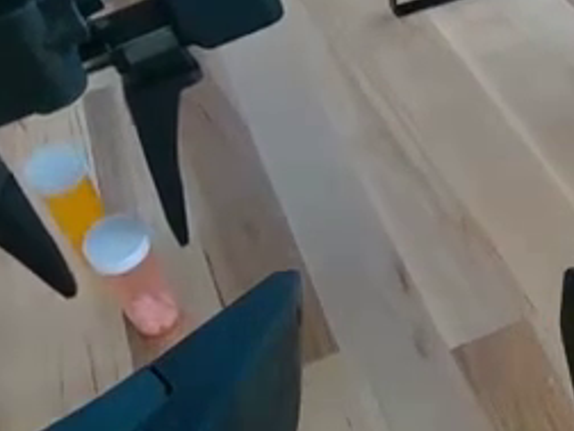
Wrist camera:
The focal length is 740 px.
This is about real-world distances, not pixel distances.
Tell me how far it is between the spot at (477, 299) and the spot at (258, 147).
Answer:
153 millimeters.
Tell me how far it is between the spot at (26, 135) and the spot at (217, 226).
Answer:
146 millimeters.
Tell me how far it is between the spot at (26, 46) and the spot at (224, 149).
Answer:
195 millimeters.
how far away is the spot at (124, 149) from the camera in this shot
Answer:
430 millimeters.
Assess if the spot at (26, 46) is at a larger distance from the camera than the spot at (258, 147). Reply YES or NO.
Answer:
NO.
